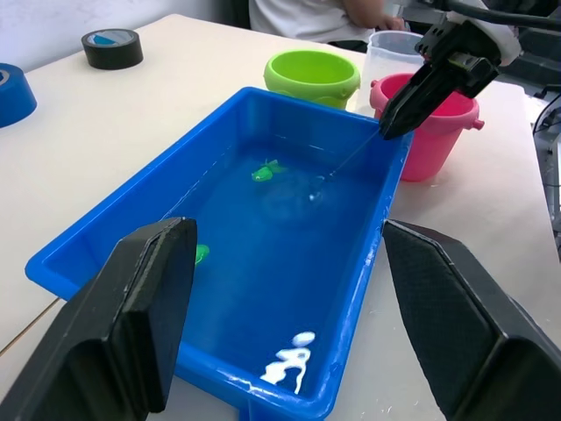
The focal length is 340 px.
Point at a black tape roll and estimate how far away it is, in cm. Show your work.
Location: (111, 48)
Endpoints: (85, 53), (140, 45)
Size in the image = √((140 - 85)² + (53 - 45)²) = 56 px
Physical size ≈ 8.8 cm
Distance from the camera = focal length × physical size / size in the image = 340 × 8.8 / 56 = 53.4 cm
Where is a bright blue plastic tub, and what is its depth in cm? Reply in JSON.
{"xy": [283, 274], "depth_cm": 25.9}
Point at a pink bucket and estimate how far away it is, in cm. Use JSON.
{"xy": [431, 153], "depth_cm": 33.6}
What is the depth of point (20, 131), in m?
0.423
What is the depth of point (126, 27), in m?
0.712
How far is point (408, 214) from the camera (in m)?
0.329
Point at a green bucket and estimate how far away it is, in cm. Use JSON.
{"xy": [294, 70], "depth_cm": 41.9}
